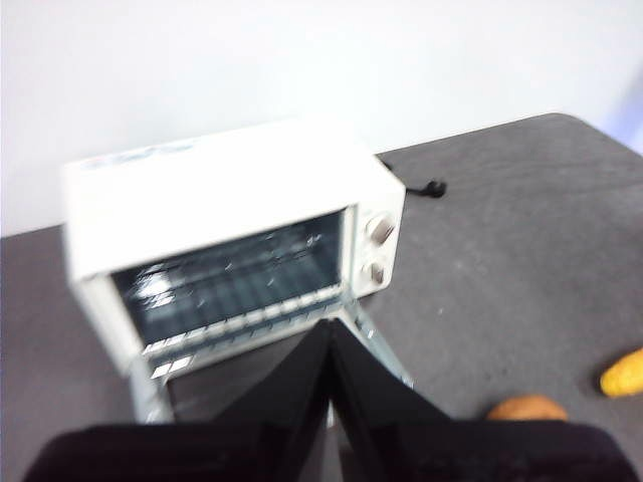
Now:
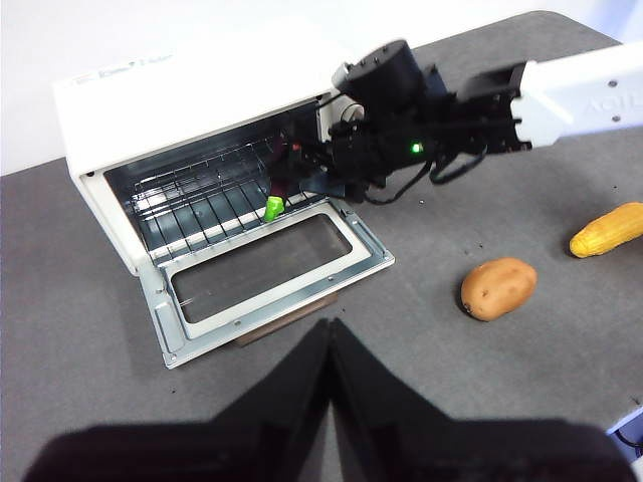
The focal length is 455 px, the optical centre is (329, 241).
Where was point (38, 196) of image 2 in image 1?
[34, 264]
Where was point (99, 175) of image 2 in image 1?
[103, 276]
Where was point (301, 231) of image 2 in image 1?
hidden
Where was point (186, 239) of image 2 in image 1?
[185, 335]
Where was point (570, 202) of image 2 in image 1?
[597, 328]
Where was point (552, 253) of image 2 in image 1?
[579, 387]
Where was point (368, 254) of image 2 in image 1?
hidden
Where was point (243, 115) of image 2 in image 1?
[266, 222]
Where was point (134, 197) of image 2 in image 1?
[135, 285]
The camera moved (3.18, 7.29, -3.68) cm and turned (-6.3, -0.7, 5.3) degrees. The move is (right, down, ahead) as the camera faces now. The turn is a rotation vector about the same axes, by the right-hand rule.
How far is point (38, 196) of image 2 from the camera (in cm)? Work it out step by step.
Match in image 1: (34, 264)
Lens distortion: small
With the camera's turn undone = (34, 264) rotated by (6.3, 0.7, -5.3) degrees = (44, 241)
Parallax in y = 241 - 196 = 45 px
Pixels from centre = 241 - 241 = 0 px
Depth = (focal length * move down - pixels from centre * move ahead) / parallax = (455 * 7.29 - 0 * (-3.68)) / 45 = (3316.95 - 0) / 45 = 3316.95 / 45 = 73.7 cm
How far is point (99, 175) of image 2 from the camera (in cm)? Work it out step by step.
Match in image 1: (103, 276)
Lens distortion: small
With the camera's turn undone = (103, 276) rotated by (6.3, 0.7, -5.3) degrees = (113, 246)
Parallax in y = 246 - 175 = 71 px
Pixels from centre = 246 - 241 = 5 px
Depth = (focal length * move down - pixels from centre * move ahead) / parallax = (455 * 7.29 - 5 * (-3.68)) / 71 = (3316.95 - (-18.4)) / 71 = 3335.35 / 71 = 47.0 cm
